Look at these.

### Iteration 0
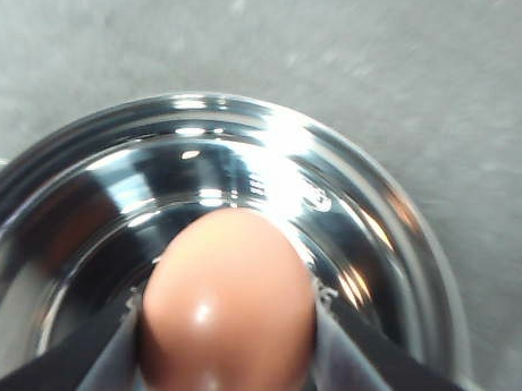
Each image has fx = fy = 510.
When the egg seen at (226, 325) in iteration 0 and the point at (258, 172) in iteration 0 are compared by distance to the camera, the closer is the egg seen at (226, 325) in iteration 0.

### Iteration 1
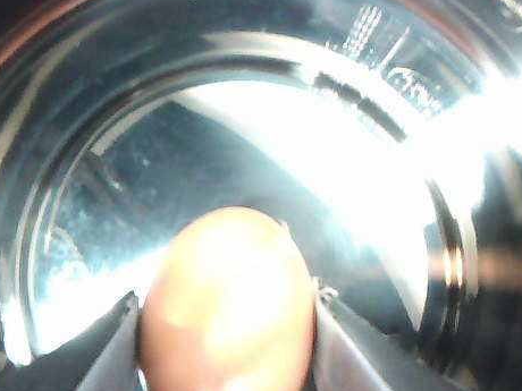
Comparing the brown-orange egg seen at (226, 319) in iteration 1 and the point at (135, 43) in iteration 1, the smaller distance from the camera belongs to the brown-orange egg seen at (226, 319) in iteration 1.

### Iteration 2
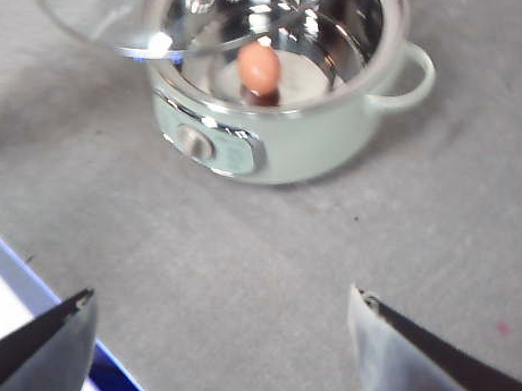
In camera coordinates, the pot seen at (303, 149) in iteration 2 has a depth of 45.5 cm.
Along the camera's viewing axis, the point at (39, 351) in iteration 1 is 16.2 cm out.
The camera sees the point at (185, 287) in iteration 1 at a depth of 11.0 cm.
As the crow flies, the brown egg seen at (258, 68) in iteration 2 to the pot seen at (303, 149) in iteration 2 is 10.0 cm.
